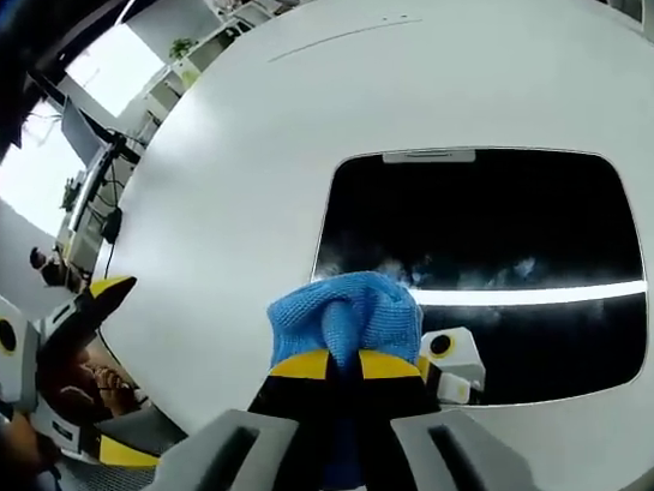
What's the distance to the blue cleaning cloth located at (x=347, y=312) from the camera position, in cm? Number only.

10.9

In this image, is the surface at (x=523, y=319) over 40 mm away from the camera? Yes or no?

Yes.

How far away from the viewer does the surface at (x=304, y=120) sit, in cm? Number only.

24.6

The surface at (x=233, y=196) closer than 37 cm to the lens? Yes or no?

Yes.

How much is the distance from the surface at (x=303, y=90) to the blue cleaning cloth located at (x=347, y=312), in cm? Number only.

28.8

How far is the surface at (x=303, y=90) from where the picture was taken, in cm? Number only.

27.9

